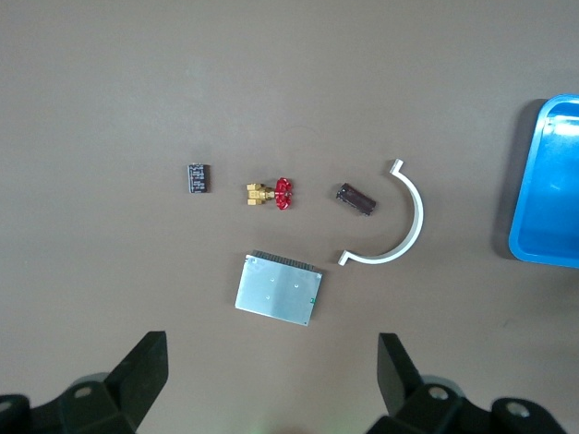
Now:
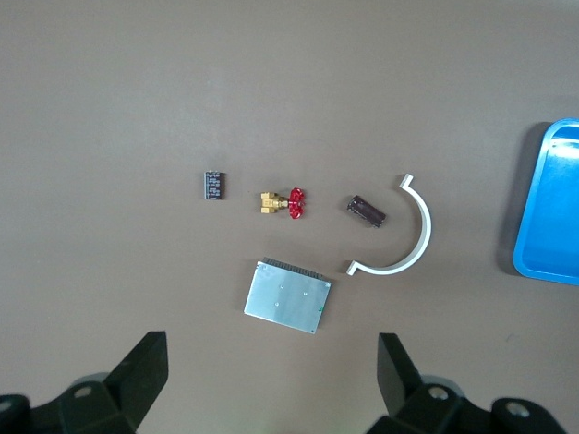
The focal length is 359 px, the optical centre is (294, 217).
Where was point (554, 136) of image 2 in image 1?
[550, 113]
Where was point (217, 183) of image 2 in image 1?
[201, 176]
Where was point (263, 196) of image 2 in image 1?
[249, 187]
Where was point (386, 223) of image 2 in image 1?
[377, 210]
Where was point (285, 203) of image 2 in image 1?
[272, 194]
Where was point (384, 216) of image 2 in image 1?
[375, 203]
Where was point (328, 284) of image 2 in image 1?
[319, 275]
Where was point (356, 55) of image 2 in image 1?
[340, 36]
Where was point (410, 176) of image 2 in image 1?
[400, 162]
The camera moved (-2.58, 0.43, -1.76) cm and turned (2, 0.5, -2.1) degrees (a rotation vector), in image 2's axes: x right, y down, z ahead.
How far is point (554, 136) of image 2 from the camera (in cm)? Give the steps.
Same point in image 1: (550, 113)
Lens distortion: small
With the camera's turn undone = (550, 113) rotated by (-2, -0.5, 2.1) degrees = (546, 136)
Parallax in x = 546 - 554 = -8 px, too small to triangulate
Depth ≈ 58.5 cm
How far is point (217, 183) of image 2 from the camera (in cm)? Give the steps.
Same point in image 1: (201, 176)
Lens distortion: small
With the camera's turn undone = (201, 176) rotated by (-2, -0.5, 2.1) degrees = (199, 185)
Parallax in x = 199 - 217 = -18 px
Pixels from centre = 199 - 294 = -95 px
Depth = (focal length × move right - pixels from centre × move ahead) / parallax = (359 × (-2.58) - (-95) × (-1.76)) / (-18) = (-926.22 - 167.2) / (-18) = -1093.42 / (-18) = 60.7 cm
